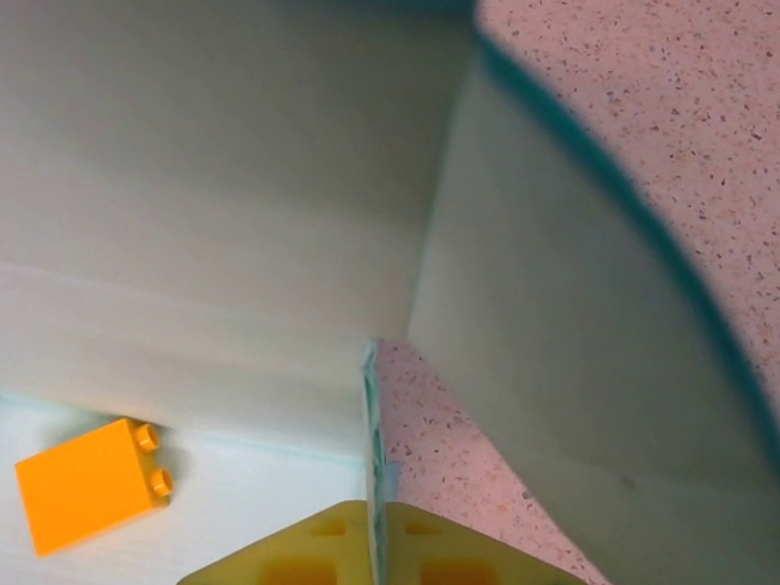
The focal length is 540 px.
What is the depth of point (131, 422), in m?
0.18
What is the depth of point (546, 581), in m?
0.06
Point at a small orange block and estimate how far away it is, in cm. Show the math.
Position in the image: (97, 480)
Edges: (74, 440), (110, 526)
Size in pixels = sqrt((110 - 74)**2 + (526 - 440)**2) = 93 px
Real size ~ 3.1 cm
Depth = focal length * real size / size in pixels = 540 * 3.1 / 93 = 18.0 cm
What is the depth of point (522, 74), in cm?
25.0
